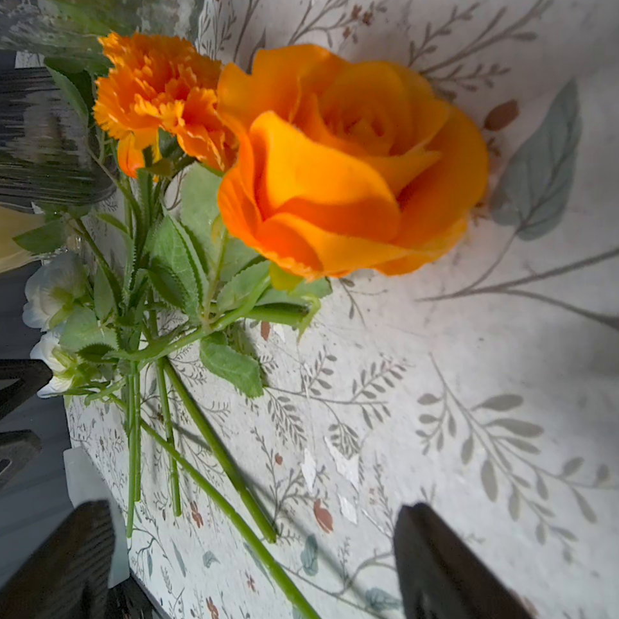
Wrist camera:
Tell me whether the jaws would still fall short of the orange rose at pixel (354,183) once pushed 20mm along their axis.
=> yep
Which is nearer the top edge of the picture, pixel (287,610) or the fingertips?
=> the fingertips
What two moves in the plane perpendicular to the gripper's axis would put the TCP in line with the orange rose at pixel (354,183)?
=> 0.8in to the right; 2.5in up
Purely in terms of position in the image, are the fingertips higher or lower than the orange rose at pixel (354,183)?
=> lower
